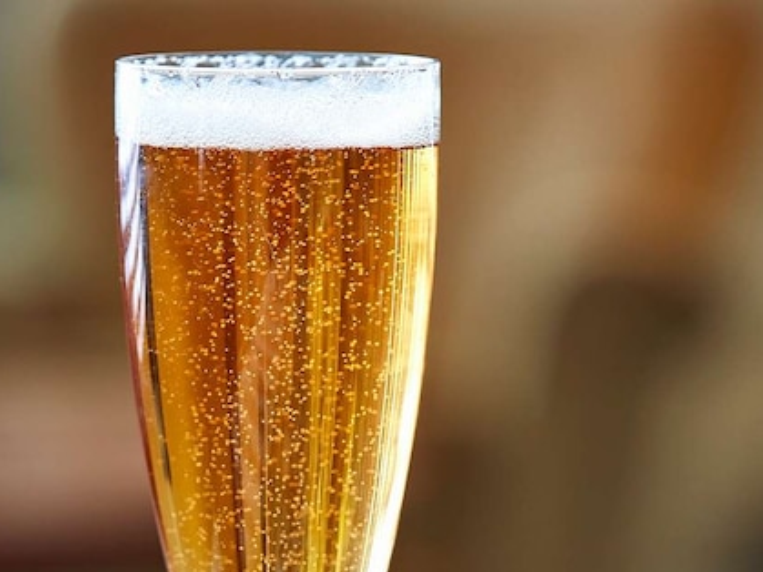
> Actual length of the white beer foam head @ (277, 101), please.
About 7.3 cm.
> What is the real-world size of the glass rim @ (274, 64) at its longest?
About 7.4 cm.
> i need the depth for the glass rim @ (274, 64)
About 89.2 cm.
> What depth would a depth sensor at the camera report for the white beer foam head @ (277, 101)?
About 85.9 cm.
